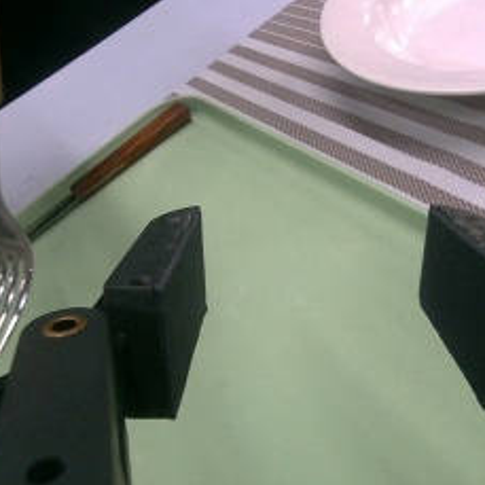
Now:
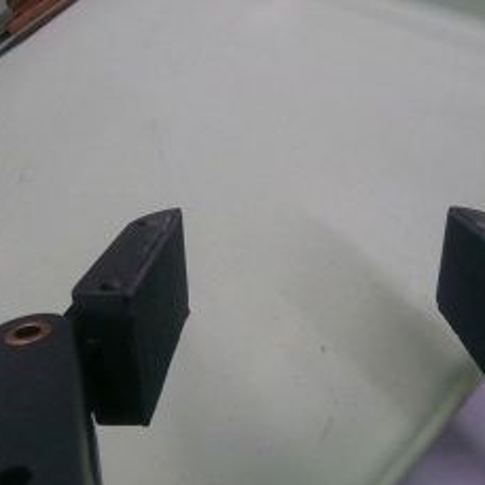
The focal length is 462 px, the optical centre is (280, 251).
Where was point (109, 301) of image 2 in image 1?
on the gripper
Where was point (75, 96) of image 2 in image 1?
hidden
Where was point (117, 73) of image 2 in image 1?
hidden
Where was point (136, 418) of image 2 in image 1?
on the gripper
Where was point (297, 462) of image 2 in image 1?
out of view
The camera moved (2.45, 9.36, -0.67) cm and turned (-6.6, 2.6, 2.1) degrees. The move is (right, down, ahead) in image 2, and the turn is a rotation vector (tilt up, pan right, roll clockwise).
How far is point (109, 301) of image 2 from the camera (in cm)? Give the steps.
Same point in image 1: it moves with the camera, so can't triangulate
Depth by eye ≈ 7.1 cm
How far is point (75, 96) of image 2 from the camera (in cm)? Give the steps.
Same point in image 1: hidden, so can't triangulate
Depth by eye ≈ 24.3 cm
